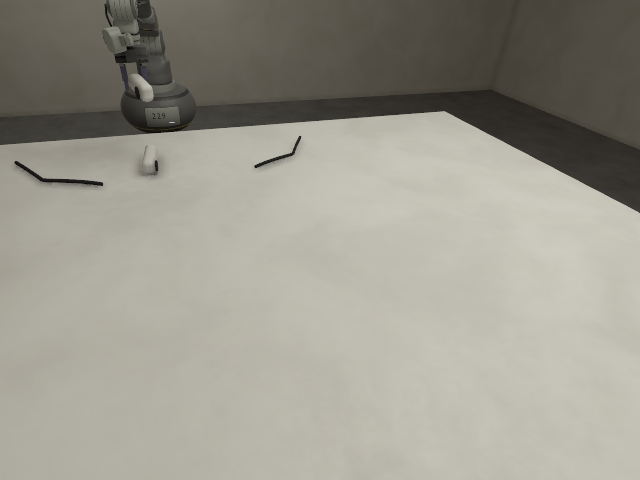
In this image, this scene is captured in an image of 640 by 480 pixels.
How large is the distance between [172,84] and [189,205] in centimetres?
92.3

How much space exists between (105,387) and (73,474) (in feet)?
0.485

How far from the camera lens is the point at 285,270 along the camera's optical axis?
1.028 metres

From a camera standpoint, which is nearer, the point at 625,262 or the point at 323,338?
the point at 323,338

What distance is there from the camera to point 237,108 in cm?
430.0

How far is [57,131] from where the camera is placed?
3.498 m

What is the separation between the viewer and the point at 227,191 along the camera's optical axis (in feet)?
4.380

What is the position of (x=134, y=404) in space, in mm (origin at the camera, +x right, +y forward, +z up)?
(-315, 707, -279)

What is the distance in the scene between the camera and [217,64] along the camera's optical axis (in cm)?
413.1

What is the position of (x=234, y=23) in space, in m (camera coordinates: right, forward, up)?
(-0.818, 3.990, 2.071)

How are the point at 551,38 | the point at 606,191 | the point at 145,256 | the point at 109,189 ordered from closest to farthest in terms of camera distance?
1. the point at 145,256
2. the point at 109,189
3. the point at 606,191
4. the point at 551,38

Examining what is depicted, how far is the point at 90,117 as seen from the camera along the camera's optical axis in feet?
12.508

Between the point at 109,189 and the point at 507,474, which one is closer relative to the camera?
the point at 507,474

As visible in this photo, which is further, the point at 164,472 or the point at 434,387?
the point at 434,387

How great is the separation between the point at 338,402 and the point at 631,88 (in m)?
4.824

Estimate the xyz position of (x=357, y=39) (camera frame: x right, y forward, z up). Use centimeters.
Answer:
(40.9, 454.9, 218.7)

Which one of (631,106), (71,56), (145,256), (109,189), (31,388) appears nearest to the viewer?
(31,388)

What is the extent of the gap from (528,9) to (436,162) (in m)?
4.562

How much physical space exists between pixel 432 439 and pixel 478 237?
0.678m

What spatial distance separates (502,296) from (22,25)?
4.171 meters

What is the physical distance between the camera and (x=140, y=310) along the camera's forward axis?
88.5 cm

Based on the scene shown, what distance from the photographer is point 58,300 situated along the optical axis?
0.893 meters

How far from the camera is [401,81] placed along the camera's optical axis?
5.049 m
